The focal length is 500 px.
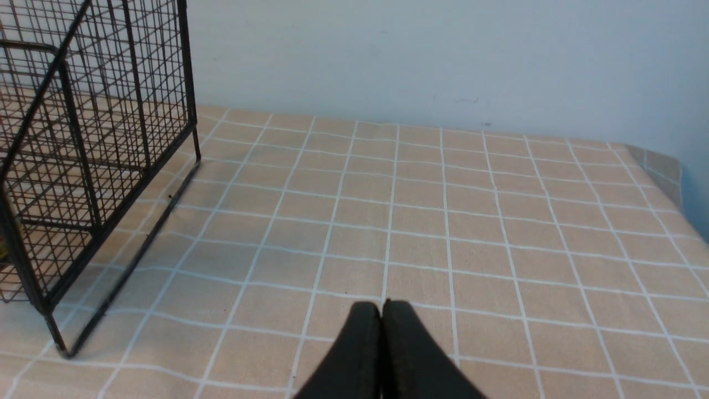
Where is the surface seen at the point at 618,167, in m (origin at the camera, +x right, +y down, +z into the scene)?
(0.281, -0.046, 0.560)

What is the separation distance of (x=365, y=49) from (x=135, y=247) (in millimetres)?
331

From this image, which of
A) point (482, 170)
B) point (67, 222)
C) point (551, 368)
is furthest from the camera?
point (482, 170)

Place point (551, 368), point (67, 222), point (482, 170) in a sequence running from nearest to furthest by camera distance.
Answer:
1. point (551, 368)
2. point (67, 222)
3. point (482, 170)

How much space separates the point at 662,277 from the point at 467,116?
29.1cm

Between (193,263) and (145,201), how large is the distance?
9.7cm

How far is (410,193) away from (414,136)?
0.407ft

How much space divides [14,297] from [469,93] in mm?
484

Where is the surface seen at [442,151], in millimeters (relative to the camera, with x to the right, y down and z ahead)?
(86, -63, 556)

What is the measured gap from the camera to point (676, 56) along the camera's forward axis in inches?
21.91

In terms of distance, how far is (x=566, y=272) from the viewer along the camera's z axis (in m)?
0.403

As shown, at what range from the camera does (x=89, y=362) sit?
303 mm

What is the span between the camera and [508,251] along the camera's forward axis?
0.419 meters

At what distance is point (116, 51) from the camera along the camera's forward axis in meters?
0.576

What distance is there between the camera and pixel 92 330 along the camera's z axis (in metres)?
0.323

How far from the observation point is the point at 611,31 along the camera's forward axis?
0.546 m

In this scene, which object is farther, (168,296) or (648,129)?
(648,129)

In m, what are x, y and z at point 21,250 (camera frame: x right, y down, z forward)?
(-0.171, 0.021, 0.251)

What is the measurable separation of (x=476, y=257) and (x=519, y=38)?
282 mm

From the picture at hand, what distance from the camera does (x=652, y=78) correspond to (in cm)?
57.2

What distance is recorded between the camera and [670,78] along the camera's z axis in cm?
57.1

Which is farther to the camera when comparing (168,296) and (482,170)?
(482,170)

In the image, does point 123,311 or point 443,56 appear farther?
point 443,56
